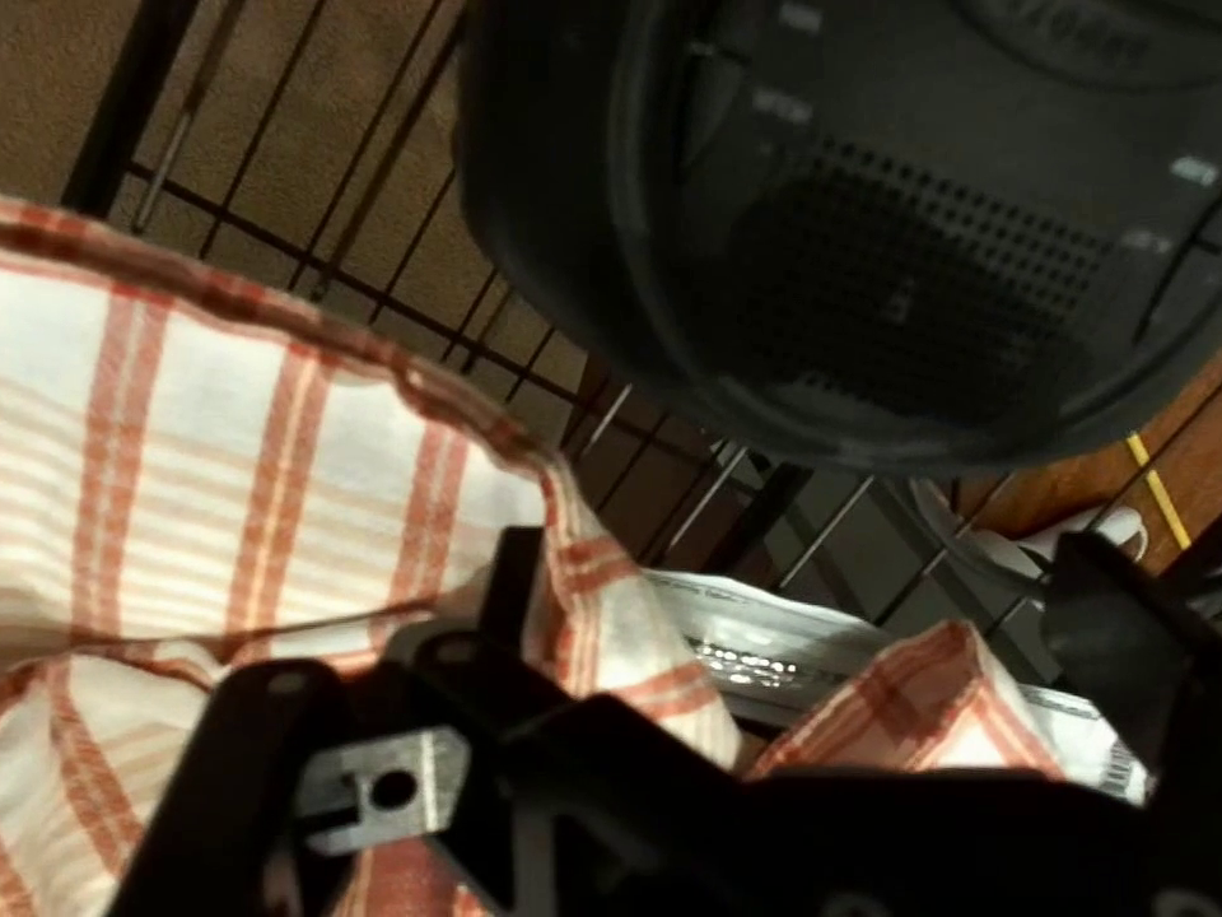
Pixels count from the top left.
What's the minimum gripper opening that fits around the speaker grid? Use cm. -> 3.4 cm.
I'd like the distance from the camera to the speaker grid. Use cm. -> 12.8 cm.
